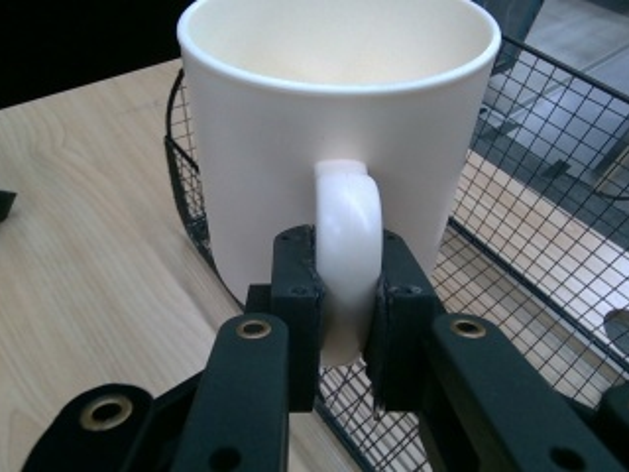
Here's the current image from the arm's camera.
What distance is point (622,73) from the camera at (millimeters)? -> It's 1661 mm away.
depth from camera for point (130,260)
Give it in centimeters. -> 33.5 cm from the camera.
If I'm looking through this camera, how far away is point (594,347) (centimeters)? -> Point (594,347) sits about 33.2 cm away.
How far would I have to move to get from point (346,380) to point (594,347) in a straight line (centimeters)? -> The distance is about 20.0 cm.
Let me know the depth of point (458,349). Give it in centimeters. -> 6.6 cm from the camera.
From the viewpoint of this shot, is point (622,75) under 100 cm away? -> nope
